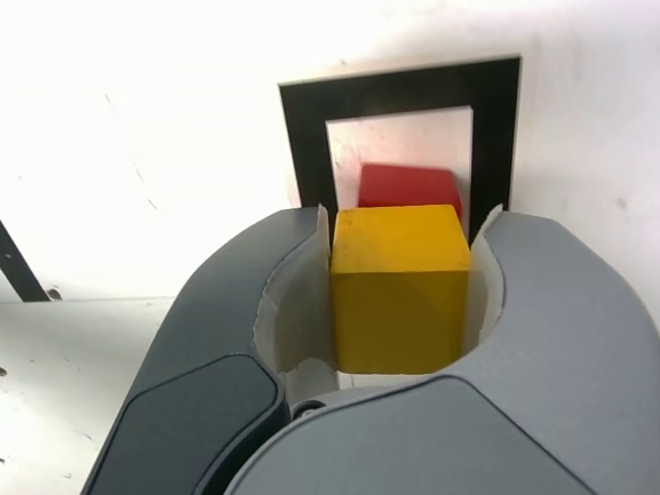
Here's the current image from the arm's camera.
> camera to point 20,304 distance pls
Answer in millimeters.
278 millimeters
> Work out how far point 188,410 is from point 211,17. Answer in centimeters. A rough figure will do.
16 centimeters
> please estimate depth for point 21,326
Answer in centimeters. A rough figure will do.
29 centimeters
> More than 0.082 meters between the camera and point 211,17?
Yes
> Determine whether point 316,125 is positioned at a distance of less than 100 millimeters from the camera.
No
